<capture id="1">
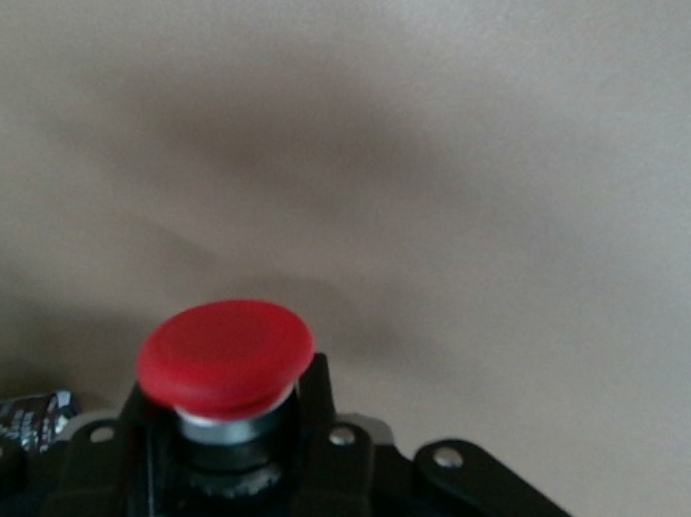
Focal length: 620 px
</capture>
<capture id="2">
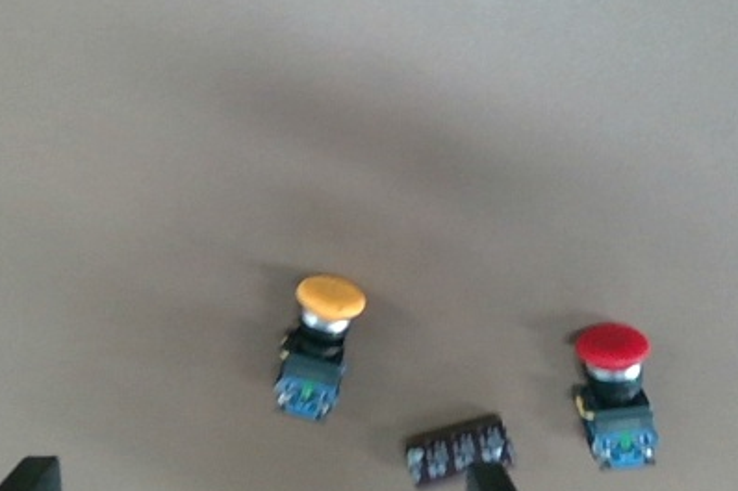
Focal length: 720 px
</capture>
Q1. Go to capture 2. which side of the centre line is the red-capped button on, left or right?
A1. right

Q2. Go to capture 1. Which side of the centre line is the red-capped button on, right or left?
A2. left

